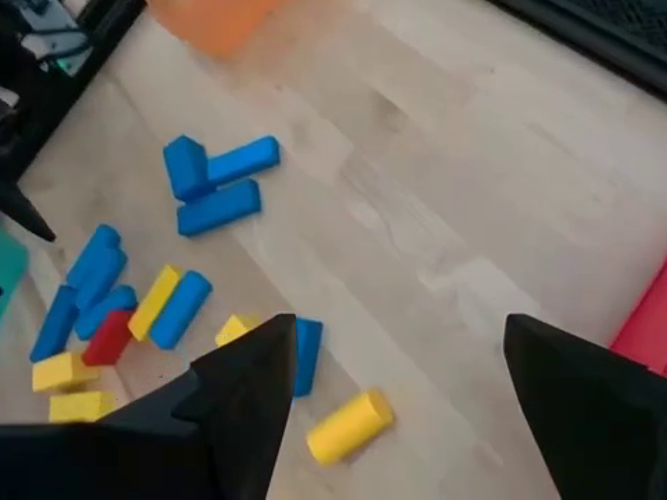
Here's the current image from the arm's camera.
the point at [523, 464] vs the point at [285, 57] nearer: the point at [523, 464]
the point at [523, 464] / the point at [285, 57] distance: 0.415m
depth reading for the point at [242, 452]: 0.070m
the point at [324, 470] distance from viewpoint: 0.352m
